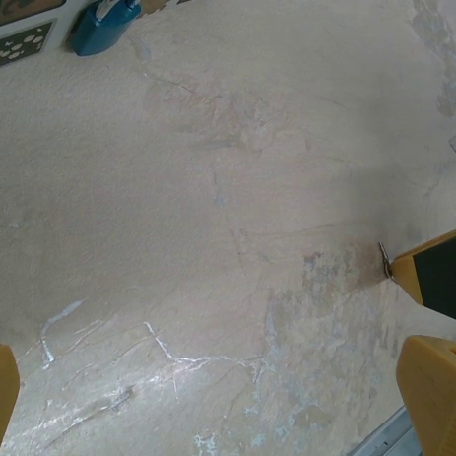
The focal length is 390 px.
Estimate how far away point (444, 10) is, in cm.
42.9
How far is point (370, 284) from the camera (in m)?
0.29
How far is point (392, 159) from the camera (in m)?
0.33
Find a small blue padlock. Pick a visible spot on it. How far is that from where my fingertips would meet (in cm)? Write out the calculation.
Where the fingertips would meet: at (203, 357), depth ~ 9.4 cm
Small blue padlock: at (107, 23), depth ~ 15.0 cm
Ahead = object depth - fingertip depth = 15.0 - 9.4 = 5.6 cm
Right of the fingertips ~ -3.7 cm
Down from the fingertips ~ -11.1 cm
Straight-line distance = sqrt(ahead**2 + right**2 + down**2) = sqrt(5.6**2 + (-3.7)**2 + (-11.1)**2) = 13.0 cm
